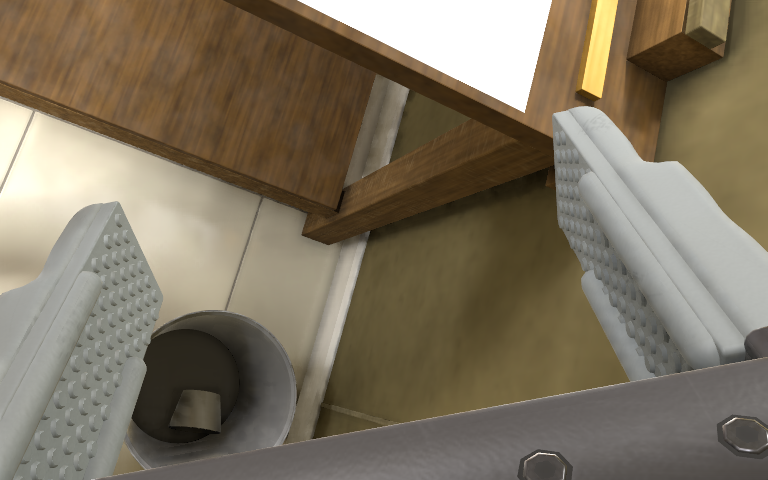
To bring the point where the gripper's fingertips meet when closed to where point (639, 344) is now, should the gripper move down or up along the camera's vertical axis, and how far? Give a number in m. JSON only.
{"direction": "down", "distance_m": 0.024}

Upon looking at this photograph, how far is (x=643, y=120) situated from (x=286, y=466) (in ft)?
2.02

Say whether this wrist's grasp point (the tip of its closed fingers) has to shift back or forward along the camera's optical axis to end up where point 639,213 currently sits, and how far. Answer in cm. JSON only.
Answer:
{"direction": "back", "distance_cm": 4.6}

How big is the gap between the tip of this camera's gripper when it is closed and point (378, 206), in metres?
0.83

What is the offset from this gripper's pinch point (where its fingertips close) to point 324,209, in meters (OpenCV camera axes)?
(-0.089, -0.043, 0.951)

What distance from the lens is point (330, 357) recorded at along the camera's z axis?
1177 millimetres

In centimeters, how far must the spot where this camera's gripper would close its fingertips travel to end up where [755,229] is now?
44.0

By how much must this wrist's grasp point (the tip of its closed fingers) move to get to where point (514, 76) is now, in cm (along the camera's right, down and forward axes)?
(11.7, -12.9, 40.5)

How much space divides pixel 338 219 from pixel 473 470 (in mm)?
1047

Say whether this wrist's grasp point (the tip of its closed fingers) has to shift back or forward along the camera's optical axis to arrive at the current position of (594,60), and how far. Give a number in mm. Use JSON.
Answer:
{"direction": "forward", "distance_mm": 432}

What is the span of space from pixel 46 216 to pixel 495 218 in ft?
2.44

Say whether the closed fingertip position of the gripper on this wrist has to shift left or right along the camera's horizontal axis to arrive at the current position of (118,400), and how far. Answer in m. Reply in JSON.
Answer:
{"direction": "left", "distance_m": 0.041}

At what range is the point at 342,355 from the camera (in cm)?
114.8

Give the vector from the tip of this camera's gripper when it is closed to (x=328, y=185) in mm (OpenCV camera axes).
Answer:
(-81, -81, 935)

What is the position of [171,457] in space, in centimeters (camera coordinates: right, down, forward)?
(-32.4, 33.1, 102.8)

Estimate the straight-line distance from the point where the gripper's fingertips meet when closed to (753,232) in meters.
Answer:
0.44

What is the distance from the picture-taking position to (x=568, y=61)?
585 millimetres

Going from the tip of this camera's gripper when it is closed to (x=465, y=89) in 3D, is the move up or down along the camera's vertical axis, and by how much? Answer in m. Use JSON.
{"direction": "up", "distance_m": 0.113}

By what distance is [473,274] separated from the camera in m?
0.84

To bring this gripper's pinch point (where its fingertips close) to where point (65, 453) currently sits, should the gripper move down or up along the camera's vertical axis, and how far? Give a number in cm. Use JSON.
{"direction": "down", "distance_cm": 4.1}
